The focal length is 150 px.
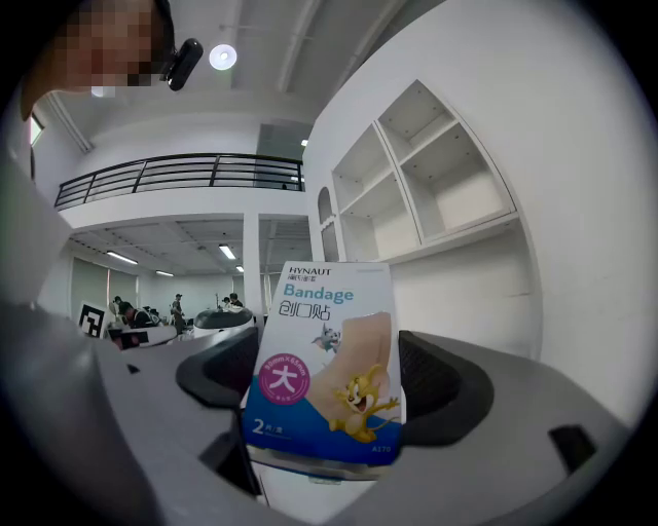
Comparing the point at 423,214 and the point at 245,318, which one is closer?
the point at 423,214

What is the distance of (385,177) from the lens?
1.875ft

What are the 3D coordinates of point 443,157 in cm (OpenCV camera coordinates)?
(43.5, -37.5, 44.2)

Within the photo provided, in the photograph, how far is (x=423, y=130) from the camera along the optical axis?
58.9 centimetres

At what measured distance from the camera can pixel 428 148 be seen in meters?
0.408

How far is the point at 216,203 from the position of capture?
190.1cm

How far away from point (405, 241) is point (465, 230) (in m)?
0.440

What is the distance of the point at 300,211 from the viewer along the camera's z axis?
7.897 ft

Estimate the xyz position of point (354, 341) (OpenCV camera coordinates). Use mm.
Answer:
(15, 47, 80)

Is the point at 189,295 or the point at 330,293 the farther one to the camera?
the point at 189,295

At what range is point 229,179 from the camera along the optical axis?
2226 millimetres

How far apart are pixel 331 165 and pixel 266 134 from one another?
3140 millimetres

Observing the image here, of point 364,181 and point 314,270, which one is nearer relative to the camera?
point 314,270

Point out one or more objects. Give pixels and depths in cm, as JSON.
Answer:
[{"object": "bandage box", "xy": [327, 365], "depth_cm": 7.2}]

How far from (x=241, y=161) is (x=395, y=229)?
9.961ft

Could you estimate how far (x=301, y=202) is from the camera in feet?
8.049

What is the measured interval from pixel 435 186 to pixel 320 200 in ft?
2.395

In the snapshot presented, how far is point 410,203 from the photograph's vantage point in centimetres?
48.4
